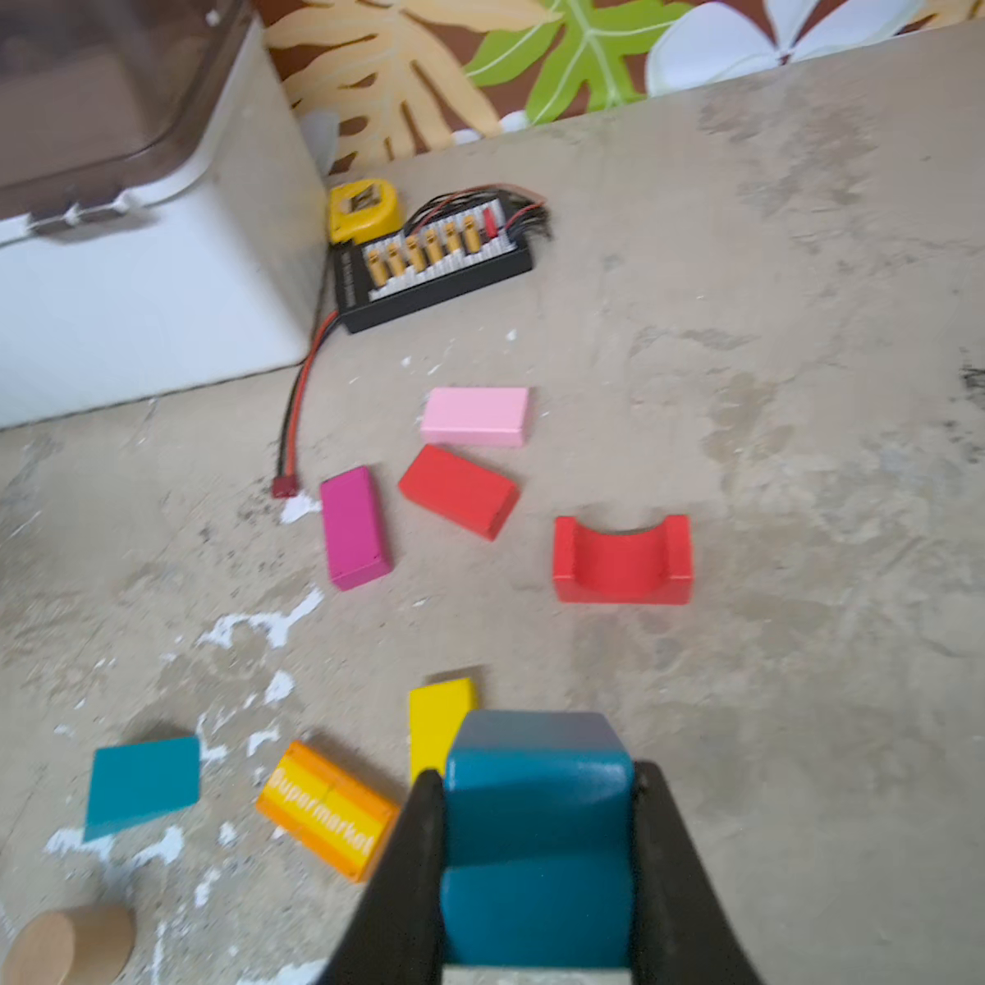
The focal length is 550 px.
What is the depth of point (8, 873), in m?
0.258
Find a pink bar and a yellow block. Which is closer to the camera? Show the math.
Pink bar: pixel (353, 524), depth ≈ 29.5 cm
Yellow block: pixel (314, 798), depth ≈ 23.4 cm
Comparison: 23.4 < 29.5
Closer: yellow block
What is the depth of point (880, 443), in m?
0.277
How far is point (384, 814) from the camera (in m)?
0.226
